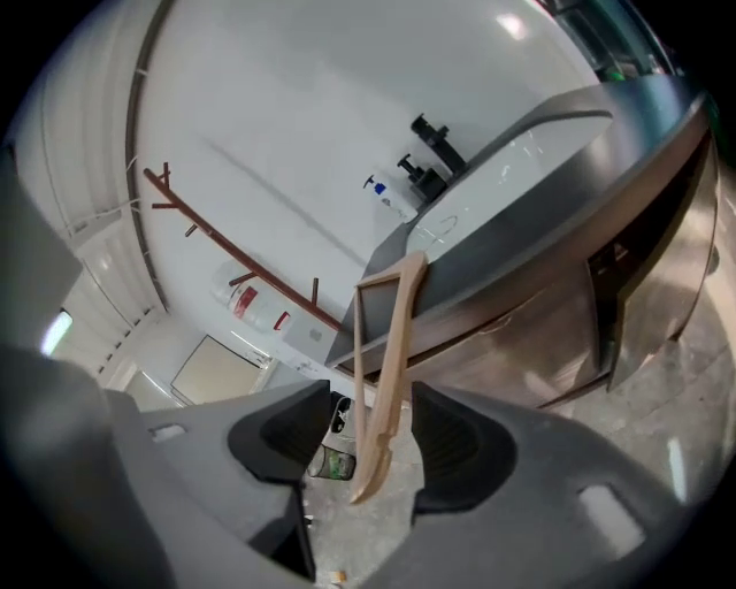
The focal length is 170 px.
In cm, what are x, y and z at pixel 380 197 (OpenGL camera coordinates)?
(3.3, 27.4, -45.5)

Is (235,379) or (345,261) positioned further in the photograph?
(235,379)

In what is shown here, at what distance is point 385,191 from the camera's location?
0.437m

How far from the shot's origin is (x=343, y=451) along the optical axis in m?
0.975

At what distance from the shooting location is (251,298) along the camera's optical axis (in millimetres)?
747

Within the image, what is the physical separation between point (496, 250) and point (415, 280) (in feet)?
0.310

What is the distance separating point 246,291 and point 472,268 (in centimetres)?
90.3

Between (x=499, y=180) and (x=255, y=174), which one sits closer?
(x=499, y=180)

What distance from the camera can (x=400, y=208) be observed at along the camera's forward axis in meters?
0.449

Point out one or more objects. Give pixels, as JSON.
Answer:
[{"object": "hanger", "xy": [385, 368]}]

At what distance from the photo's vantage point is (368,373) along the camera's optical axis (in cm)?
29.3

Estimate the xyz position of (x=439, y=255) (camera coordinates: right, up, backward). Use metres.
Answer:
(0.095, 0.051, -0.218)

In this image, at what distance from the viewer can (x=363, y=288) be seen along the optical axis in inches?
15.01

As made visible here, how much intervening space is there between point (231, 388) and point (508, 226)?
2.872m

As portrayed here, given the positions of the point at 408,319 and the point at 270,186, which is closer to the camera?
the point at 408,319

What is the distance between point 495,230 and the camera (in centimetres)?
15.2

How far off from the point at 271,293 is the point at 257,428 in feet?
2.954

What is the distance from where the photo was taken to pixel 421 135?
13.58 inches
